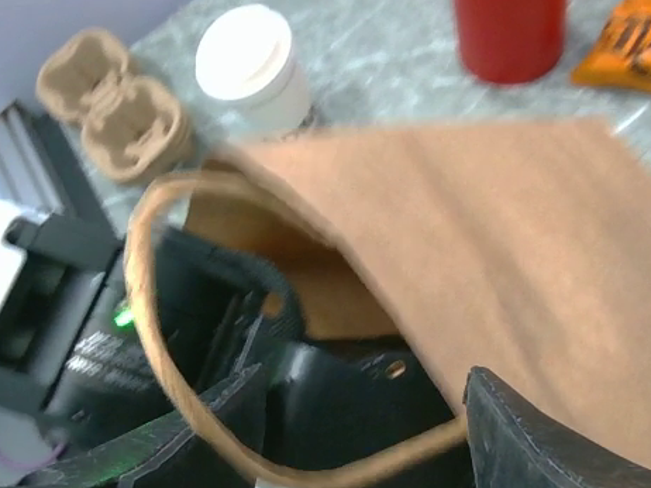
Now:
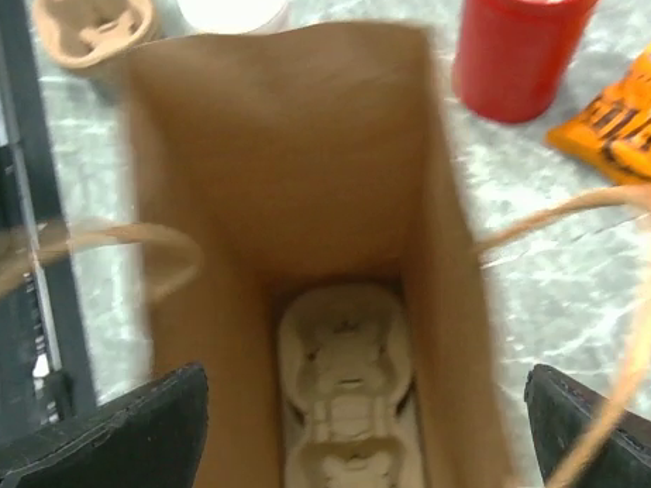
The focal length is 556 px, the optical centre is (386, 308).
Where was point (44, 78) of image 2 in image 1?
[106, 202]
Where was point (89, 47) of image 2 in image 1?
[135, 159]
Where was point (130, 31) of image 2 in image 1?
[164, 132]
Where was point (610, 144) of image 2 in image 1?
[637, 58]
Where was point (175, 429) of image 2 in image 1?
on the gripper
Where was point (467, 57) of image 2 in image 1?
[469, 33]
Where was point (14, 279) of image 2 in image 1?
hidden
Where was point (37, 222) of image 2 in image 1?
hidden
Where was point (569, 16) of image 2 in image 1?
out of view
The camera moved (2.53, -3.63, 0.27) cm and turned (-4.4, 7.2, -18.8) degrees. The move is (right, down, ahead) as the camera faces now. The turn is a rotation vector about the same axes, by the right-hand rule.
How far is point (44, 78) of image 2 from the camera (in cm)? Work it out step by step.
Same point in image 1: (106, 202)
Lens distortion: small
Corrected for the turn = (106, 202) rotated by (4.4, -7.2, 18.8) degrees = (68, 43)
Shift in y = 43 − 78 = -35 px
Pixels from centre = 43 − 308 = -265 px
Depth = (focal length × move down − pixels from centre × move ahead) / shift = (556 × (-3.63) − (-265) × 0.27) / (-35) = (-2018.28 − (-71.55)) / (-35) = -1946.73 / (-35) = 55.6 cm
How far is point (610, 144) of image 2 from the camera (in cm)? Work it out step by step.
Same point in image 1: (637, 58)
Lens distortion: small
Corrected for the turn = (637, 58) rotated by (4.4, -7.2, 18.8) degrees = (635, 104)
Shift in y = 104 − 144 = -40 px
Pixels from centre = 104 − 308 = -204 px
Depth = (focal length × move down − pixels from centre × move ahead) / shift = (556 × (-3.63) − (-204) × 0.27) / (-40) = (-2018.28 − (-55.08)) / (-40) = -1963.2 / (-40) = 49.1 cm
